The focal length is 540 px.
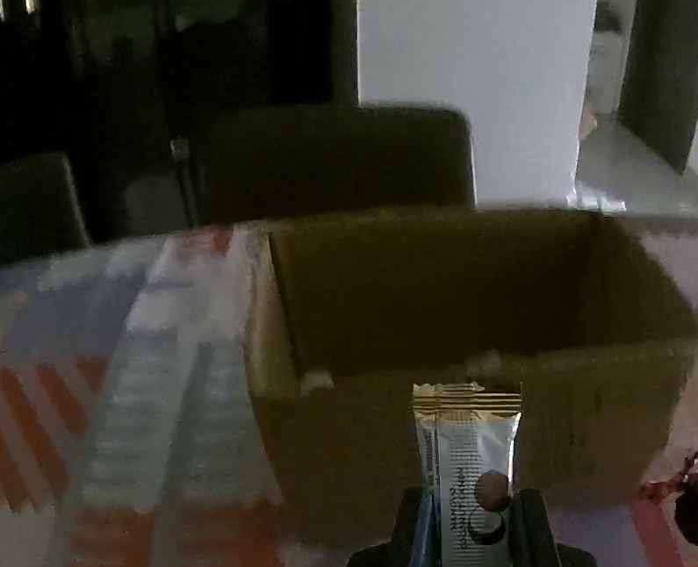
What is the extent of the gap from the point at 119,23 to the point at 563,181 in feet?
4.419

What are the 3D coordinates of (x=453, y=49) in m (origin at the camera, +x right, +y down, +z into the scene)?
(0.232, -0.596, 1.257)

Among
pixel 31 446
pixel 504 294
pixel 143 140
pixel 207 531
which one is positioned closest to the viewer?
pixel 207 531

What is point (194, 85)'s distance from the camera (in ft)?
4.606

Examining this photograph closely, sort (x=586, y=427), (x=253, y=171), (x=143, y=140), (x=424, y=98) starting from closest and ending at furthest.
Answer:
(x=586, y=427) → (x=253, y=171) → (x=424, y=98) → (x=143, y=140)

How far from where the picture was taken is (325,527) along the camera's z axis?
11.76 inches

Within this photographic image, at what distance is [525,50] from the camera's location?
1249mm

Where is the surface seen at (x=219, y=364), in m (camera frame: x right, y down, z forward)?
(-0.117, 0.069, 0.472)

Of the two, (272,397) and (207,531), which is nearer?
(272,397)

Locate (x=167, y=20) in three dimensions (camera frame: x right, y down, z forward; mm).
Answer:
(-522, -715, 1288)

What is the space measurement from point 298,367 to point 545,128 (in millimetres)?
1222

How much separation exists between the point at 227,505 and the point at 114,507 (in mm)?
94

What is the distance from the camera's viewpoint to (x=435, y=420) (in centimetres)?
12.0

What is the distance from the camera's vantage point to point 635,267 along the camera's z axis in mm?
307

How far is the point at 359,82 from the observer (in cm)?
130.7

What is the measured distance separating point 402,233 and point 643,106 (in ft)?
10.955

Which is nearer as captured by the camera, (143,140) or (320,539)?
(320,539)

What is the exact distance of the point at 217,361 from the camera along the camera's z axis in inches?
18.77

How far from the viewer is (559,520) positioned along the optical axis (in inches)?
12.21

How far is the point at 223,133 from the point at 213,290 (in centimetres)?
27.7

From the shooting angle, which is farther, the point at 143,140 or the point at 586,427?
the point at 143,140

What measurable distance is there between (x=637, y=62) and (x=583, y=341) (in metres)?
3.351

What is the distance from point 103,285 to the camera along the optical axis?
1.994ft
